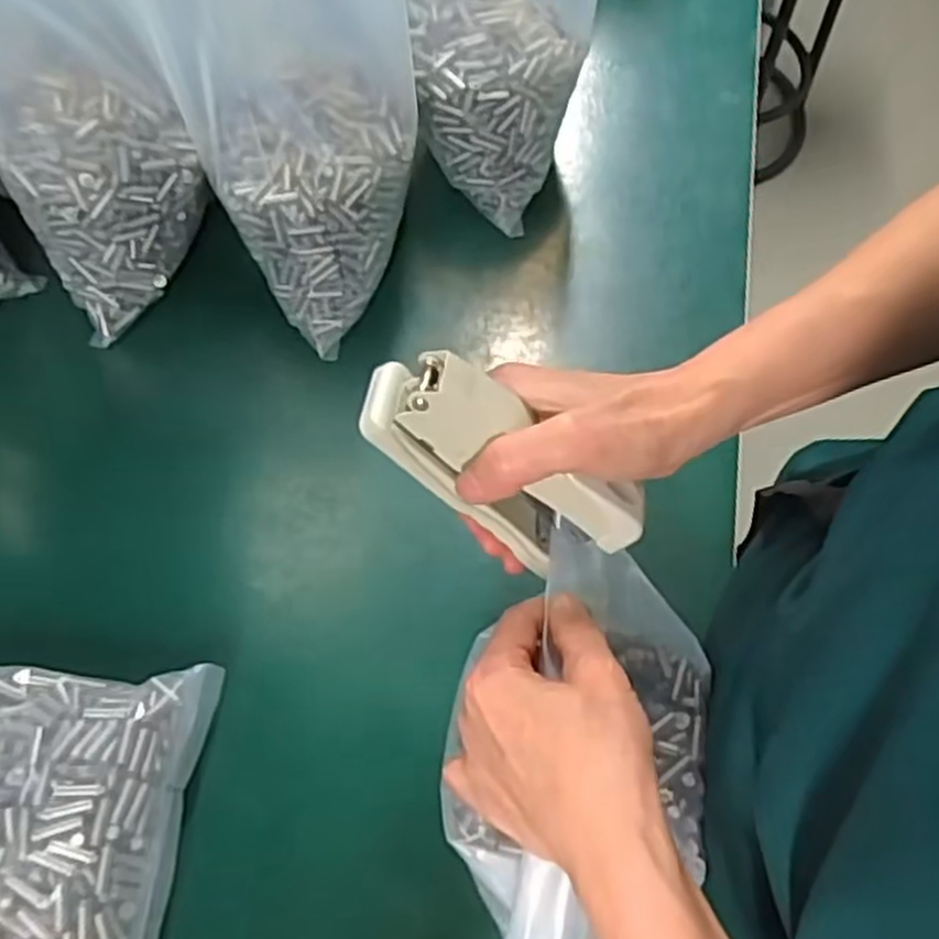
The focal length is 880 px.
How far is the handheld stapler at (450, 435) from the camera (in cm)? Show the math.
Endpoints: (376, 369), (620, 551)
True span: about 11.9 cm
Apparent span = sqrt((620 - 376)^2 + (551 - 369)^2) = 304 px
Depth = focal length * true span / apparent span = 880 * 11.9 / 304 = 34.4 cm
